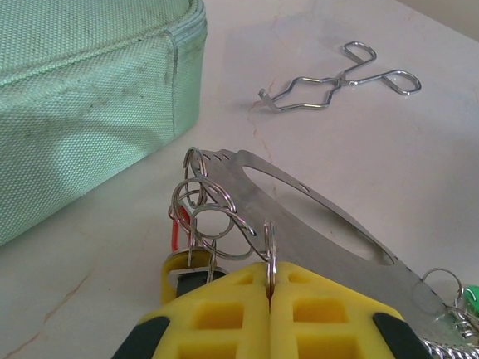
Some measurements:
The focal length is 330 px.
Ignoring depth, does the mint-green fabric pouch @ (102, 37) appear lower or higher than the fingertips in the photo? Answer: Higher
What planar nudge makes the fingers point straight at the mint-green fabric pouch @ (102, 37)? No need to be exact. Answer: Left: 8 cm, up: 6 cm
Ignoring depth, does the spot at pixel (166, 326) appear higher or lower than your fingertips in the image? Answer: Lower
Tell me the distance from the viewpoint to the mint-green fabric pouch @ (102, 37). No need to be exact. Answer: 16 cm
